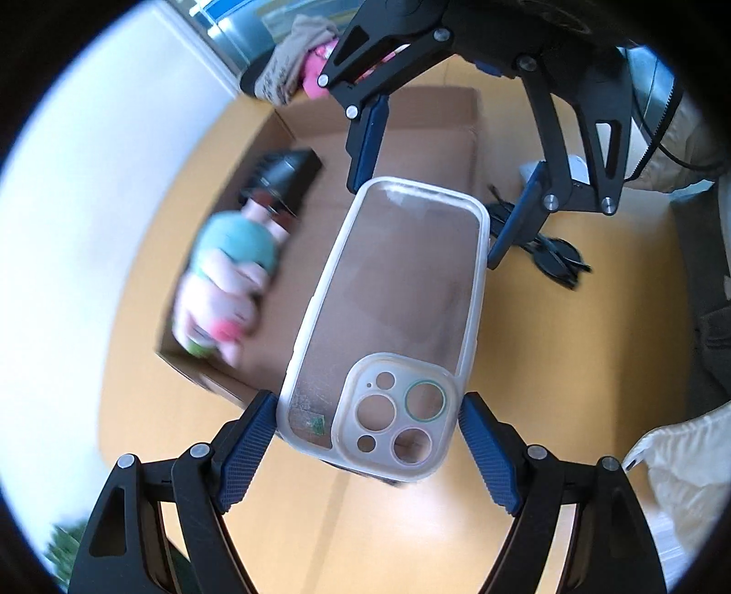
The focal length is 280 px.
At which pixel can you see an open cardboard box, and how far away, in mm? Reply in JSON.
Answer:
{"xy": [425, 123], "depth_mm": 391}

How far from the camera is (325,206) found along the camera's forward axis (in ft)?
1.31

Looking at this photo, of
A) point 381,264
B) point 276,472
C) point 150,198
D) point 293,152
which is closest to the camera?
point 381,264

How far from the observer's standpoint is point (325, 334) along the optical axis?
0.443 feet

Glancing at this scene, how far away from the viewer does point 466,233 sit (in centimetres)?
15.4

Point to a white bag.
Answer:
[677,466]

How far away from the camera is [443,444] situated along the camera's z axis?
11.1cm

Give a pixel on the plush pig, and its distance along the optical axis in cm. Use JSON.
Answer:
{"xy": [229, 283], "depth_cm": 29.4}

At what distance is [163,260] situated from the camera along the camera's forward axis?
56.7 centimetres

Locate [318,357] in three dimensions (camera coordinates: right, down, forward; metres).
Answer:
(-0.022, 0.029, 0.131)

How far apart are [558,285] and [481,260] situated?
19.2 cm

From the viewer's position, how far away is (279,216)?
362mm

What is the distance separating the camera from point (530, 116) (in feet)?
1.13

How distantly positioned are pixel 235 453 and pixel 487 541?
294 millimetres

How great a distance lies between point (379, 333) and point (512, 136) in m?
0.40

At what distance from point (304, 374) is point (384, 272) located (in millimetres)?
67

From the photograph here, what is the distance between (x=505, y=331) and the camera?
26.6 cm

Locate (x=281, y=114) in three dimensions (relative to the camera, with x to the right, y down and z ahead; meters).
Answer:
(-0.159, -0.350, 0.438)

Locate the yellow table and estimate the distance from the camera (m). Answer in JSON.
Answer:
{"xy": [549, 366], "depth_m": 0.238}

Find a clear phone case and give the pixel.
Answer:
(402, 292)

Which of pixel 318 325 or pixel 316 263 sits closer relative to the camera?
pixel 318 325

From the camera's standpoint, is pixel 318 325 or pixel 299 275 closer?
pixel 318 325
